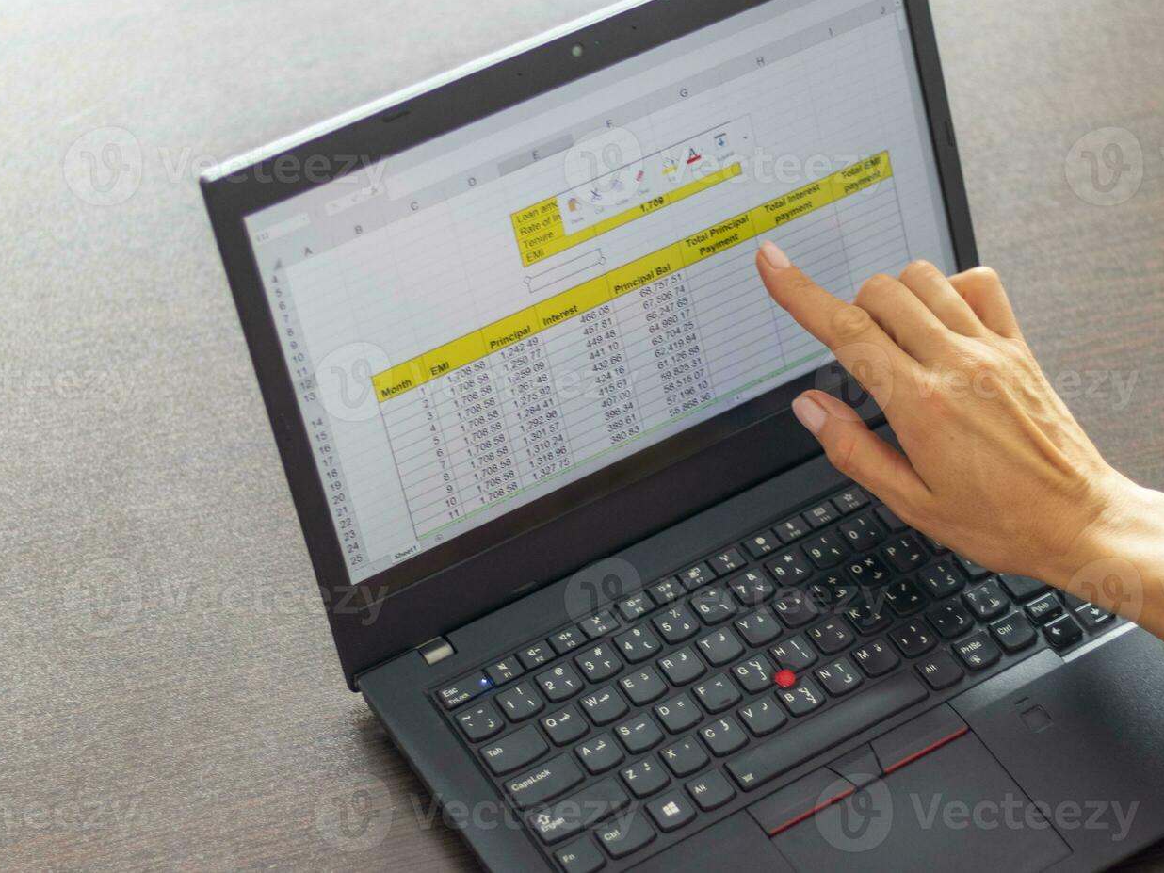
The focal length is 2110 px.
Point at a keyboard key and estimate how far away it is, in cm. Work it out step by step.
Location: (825, 729)
Endpoints: (734, 776), (918, 681)
Apparent size = √((918 - 734)² + (776 - 681)²) = 207 px
Real size ≈ 8.7 cm
Depth = focal length × real size / apparent size = 2110 × 8.7 / 207 = 88.7 cm
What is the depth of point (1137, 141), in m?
1.201
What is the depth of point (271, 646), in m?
0.960
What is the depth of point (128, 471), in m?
1.041
